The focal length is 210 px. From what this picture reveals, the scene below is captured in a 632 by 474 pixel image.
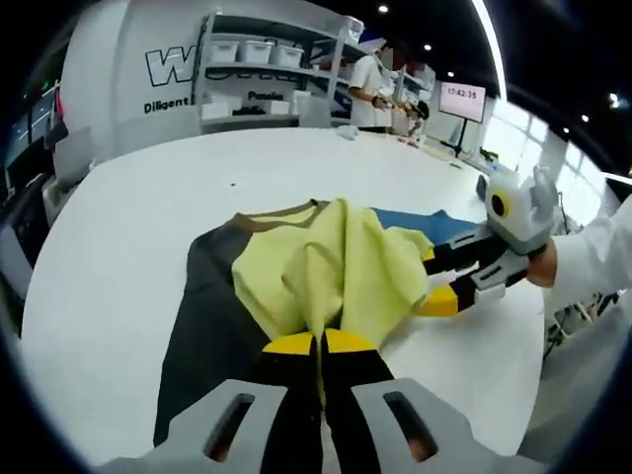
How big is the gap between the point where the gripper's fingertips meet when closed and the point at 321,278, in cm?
2.5

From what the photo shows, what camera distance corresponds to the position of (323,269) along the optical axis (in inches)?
5.30

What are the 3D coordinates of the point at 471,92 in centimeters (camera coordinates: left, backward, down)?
(-133.2, -114.1, -127.2)

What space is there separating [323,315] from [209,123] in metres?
2.013

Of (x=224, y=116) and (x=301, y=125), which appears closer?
(x=224, y=116)

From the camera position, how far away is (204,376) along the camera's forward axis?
11.0 centimetres

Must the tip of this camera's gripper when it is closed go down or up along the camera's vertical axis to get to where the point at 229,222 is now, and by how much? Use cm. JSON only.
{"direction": "up", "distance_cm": 6.8}

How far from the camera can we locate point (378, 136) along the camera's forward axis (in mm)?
1216

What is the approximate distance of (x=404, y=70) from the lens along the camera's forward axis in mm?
2472

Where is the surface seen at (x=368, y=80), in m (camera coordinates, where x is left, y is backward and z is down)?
(-0.344, -1.163, -1.114)

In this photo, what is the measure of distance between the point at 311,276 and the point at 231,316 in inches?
3.39

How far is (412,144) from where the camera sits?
128.3 cm

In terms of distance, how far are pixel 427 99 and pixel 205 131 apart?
4454 millimetres

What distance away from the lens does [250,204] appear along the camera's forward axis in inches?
12.18

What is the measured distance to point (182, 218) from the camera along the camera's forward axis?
0.837 ft

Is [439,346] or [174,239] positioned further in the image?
[174,239]

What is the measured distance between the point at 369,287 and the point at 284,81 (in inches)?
118.31

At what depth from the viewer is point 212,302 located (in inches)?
6.42

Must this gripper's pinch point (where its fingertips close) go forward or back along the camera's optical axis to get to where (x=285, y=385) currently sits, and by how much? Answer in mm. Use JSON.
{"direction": "back", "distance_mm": 65}

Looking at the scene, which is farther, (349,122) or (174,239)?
(349,122)

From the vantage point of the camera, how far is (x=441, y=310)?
0.512 feet

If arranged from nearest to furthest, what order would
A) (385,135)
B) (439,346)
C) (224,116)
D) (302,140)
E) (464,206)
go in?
(439,346) < (464,206) < (302,140) < (385,135) < (224,116)

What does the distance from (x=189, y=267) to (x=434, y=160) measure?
3.843 feet

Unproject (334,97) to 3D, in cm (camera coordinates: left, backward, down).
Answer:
(-21.5, -279.4, -221.1)

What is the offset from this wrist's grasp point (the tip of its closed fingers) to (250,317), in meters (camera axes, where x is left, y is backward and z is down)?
(0.056, -0.034, 0.017)

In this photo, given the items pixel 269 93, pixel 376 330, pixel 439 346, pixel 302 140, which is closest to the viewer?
pixel 376 330

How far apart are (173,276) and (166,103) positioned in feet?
8.147
